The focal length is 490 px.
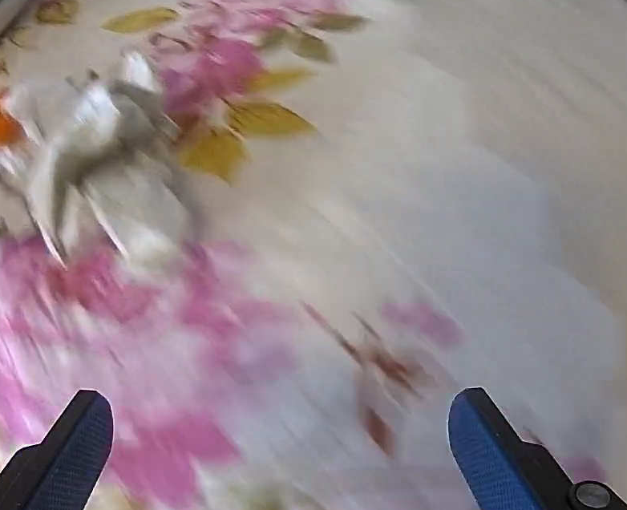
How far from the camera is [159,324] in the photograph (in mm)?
192

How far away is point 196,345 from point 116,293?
0.046 m

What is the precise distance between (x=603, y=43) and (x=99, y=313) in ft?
0.934

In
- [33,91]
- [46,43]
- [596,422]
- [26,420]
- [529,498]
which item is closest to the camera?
[529,498]

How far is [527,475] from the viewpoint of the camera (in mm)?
79

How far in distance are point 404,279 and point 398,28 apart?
0.447 ft

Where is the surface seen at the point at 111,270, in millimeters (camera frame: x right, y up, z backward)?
(-89, -7, -206)

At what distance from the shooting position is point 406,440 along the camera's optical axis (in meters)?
0.161

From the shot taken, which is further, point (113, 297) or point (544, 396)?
point (113, 297)

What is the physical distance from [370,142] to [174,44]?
0.134m

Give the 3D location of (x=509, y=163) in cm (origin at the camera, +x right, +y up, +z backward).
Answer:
(8.3, 3.9, -19.5)

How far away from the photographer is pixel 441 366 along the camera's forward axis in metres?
0.169

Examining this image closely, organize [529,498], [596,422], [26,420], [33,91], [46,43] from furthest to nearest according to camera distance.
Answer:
[46,43] → [33,91] → [26,420] → [596,422] → [529,498]

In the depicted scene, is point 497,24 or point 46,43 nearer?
point 497,24

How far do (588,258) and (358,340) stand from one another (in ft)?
0.320

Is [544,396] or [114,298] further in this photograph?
[114,298]

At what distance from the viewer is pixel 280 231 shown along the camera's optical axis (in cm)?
20.0

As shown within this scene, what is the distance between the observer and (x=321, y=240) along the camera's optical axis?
0.195 m

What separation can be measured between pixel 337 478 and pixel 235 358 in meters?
0.059

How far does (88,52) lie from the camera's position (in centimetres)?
26.8

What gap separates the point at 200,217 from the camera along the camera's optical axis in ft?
0.684

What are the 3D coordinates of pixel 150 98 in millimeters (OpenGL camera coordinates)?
(-68, 67, -193)

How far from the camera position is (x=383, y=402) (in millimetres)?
167
